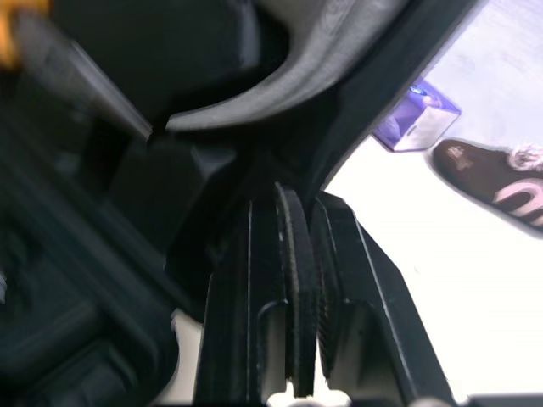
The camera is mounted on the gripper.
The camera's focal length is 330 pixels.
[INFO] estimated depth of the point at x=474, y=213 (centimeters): 41.4
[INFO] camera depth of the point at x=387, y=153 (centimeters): 46.1
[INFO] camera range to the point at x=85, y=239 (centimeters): 11.1
